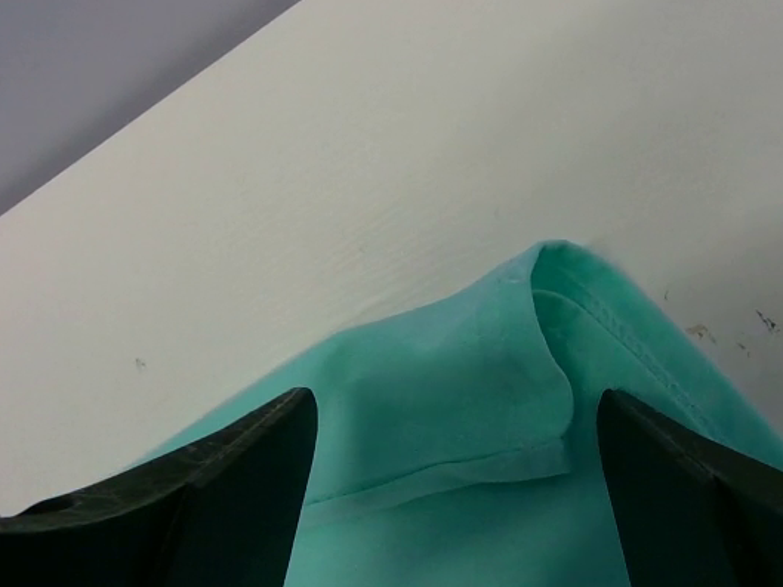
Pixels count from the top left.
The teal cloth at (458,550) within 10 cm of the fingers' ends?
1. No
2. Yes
2. Yes
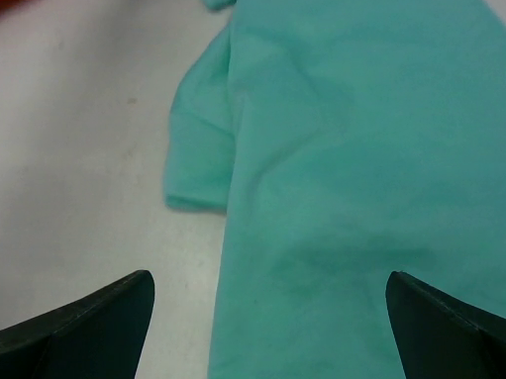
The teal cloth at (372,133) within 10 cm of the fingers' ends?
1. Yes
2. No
2. No
